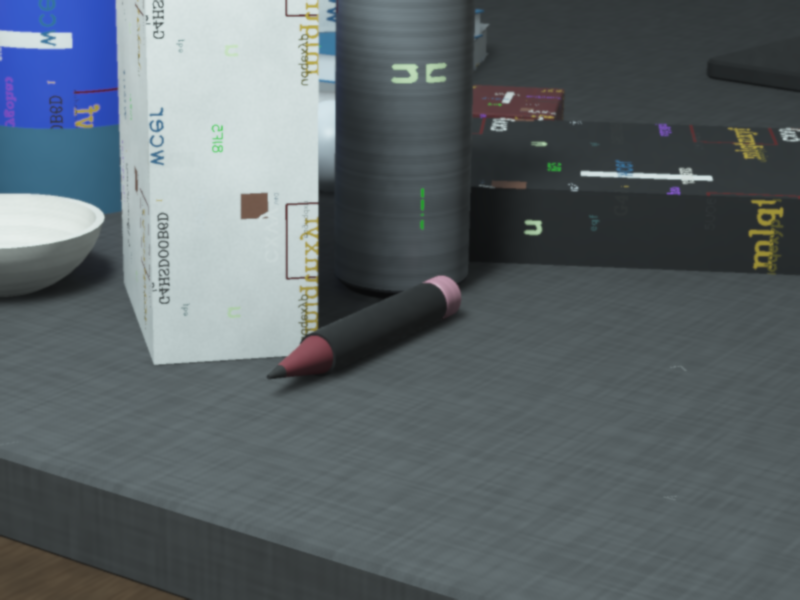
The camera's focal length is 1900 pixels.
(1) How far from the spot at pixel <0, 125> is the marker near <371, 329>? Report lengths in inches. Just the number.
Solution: 10.0
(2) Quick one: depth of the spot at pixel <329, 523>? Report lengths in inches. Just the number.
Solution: 21.1
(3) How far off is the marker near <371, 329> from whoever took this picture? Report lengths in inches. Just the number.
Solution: 26.1
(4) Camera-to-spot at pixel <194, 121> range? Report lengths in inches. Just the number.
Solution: 25.0
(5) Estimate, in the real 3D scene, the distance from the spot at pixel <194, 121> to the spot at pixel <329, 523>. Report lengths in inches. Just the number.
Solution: 6.5
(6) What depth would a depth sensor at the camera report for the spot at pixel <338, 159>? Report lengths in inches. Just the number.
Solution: 28.8
